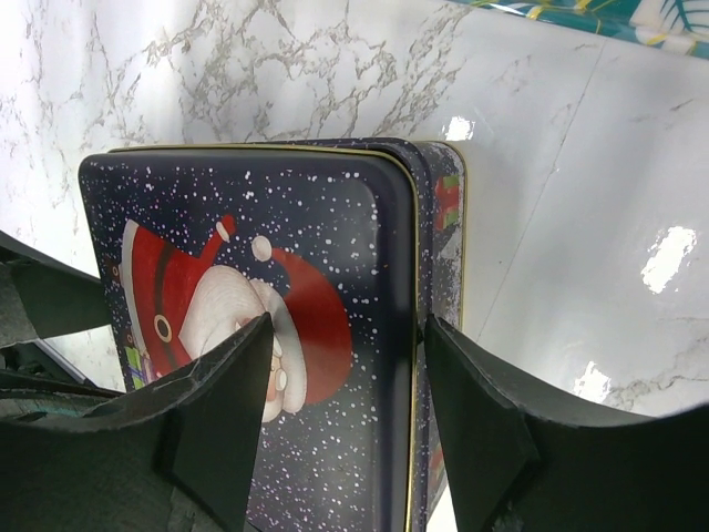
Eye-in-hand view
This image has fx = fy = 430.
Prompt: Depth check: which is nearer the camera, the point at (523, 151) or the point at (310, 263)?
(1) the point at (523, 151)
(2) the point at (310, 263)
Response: 2

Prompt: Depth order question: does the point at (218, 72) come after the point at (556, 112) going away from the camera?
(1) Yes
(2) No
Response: 1

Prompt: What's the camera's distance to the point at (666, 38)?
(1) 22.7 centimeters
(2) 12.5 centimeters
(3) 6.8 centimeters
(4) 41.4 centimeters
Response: 2

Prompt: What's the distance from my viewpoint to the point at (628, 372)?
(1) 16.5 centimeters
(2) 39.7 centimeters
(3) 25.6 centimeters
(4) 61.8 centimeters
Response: 1

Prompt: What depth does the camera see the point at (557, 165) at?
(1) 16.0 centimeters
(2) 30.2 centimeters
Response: 1

